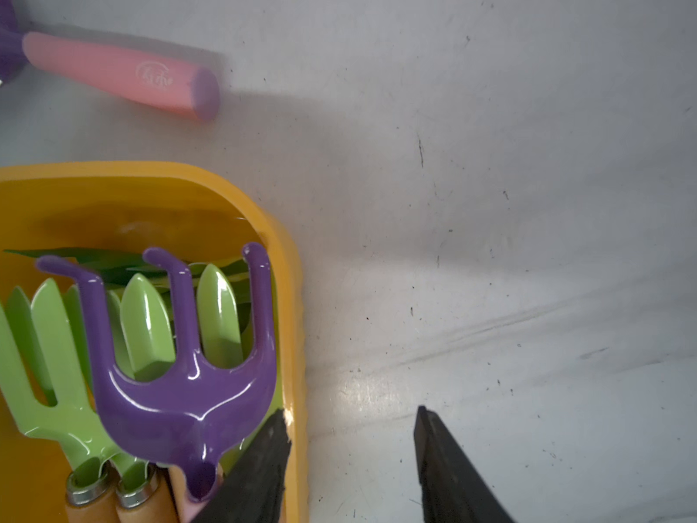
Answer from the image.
depth excess of pixel [306, 57] over the rake located at [181, 399] (cm): 5.4
depth reading for pixel [487, 195] (cm): 16.5
depth at pixel [675, 210] (cm): 15.6
range to pixel [533, 89] (cm): 15.7
pixel [571, 320] range from camera (cm): 16.7
pixel [636, 421] distance to camera (cm): 17.0
